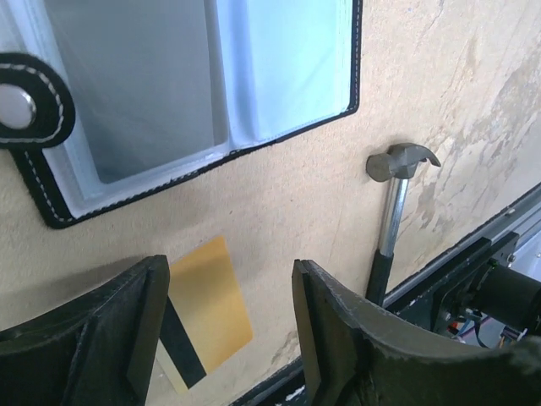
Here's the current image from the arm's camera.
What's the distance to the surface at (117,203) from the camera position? About 13.0 cm
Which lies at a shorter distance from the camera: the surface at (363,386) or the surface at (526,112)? The surface at (363,386)
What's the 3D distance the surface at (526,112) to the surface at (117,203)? About 42.1 cm
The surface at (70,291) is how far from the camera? About 13.6 cm
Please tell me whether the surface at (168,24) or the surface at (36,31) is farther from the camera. The surface at (168,24)
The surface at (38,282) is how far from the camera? About 12.6 cm
